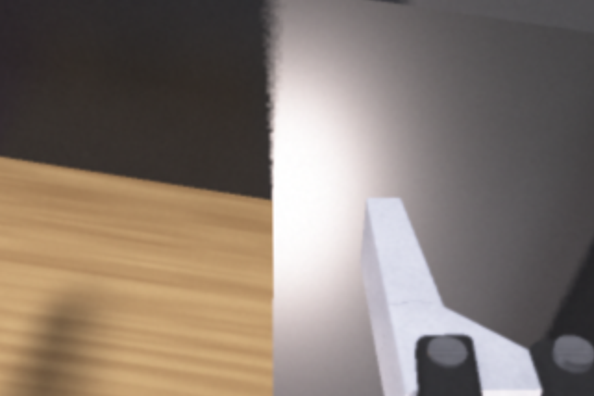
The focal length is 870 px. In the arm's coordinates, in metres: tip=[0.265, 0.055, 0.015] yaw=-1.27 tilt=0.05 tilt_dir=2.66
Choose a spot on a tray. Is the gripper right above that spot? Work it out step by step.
Tray: pixel (193, 86)
Going straight down, the gripper lands at: (200, 58)
Gap right in the picture ≈ -0.002 m
Gap up in the picture ≈ -0.007 m
Picture right, in the arm's axes = (cos(yaw), sin(yaw)) = (cos(-1.27), sin(-1.27)) = (0.296, -0.955)
Picture up, in the arm's axes = (-sin(yaw), cos(yaw)) = (0.955, 0.296)
Move = gap right × picture right + gap up × picture up = -0.002 × (0.296, -0.955) + (-0.007) × (0.955, 0.296) = (-0.007, 0.000) m
New position = tip + move = (0.265, 0.055) + (-0.007, 0.000) = (0.258, 0.055) m
Length of the move = √((-0.007)² + 0.000²) = 0.007 m
Lined up (within 0.02 m)? 0.007 < 0.02, so yes
